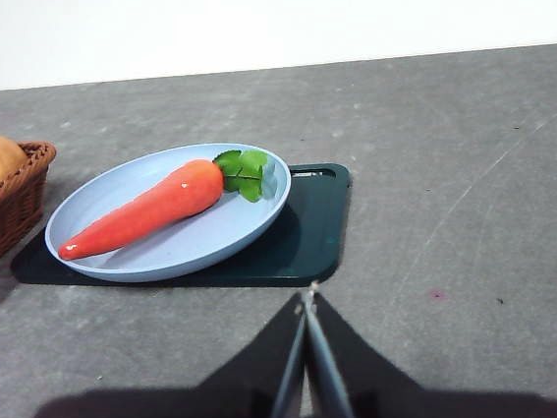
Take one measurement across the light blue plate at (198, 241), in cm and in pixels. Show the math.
Real size: about 18.7 cm
Edge pixels: (47, 247), (289, 181)
Apparent size = sqrt((289 - 47)^2 + (247 - 181)^2) = 251 px
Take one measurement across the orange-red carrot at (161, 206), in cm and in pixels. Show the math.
Real size: about 12.7 cm
Edge pixels: (78, 258), (220, 171)
Apparent size = sqrt((220 - 78)^2 + (258 - 171)^2) = 167 px
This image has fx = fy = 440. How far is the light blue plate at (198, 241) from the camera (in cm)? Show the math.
Distance = focal length * real size / apparent size = 440 * 18.7 / 251 = 32.8 cm
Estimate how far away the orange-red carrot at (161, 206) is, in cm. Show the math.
Distance = focal length * real size / apparent size = 440 * 12.7 / 167 = 33.5 cm
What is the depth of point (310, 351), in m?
0.11
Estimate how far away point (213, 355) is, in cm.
27.0
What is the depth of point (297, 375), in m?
0.10
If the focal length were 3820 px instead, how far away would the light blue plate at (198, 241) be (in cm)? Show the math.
Distance = focal length * real size / apparent size = 3820 * 18.7 / 251 = 284.6 cm
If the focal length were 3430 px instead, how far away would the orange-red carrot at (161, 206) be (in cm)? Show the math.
Distance = focal length * real size / apparent size = 3430 * 12.7 / 167 = 260.8 cm
